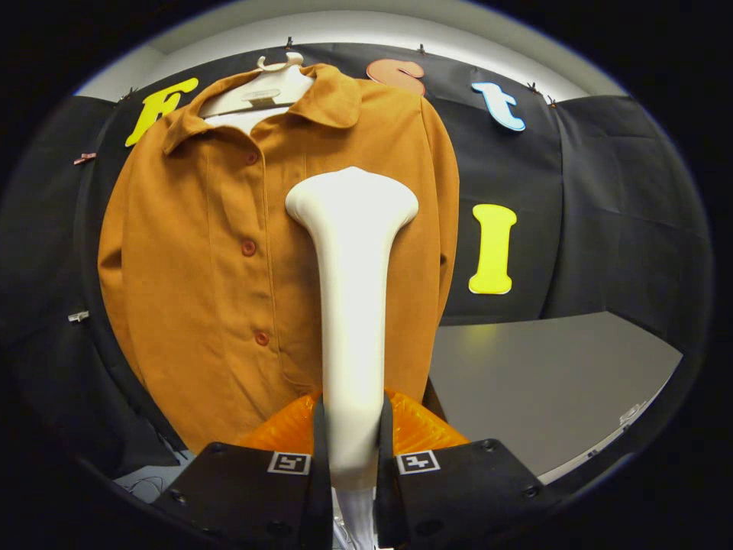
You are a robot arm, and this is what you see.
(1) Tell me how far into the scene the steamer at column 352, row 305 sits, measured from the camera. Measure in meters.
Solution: 0.121
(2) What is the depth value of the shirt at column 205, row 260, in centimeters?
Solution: 20.6
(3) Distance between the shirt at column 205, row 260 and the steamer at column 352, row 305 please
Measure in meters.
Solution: 0.174
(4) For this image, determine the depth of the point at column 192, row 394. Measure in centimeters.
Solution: 20.9
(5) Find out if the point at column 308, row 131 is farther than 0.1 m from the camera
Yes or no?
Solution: yes
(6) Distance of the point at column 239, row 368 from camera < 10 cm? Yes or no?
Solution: no
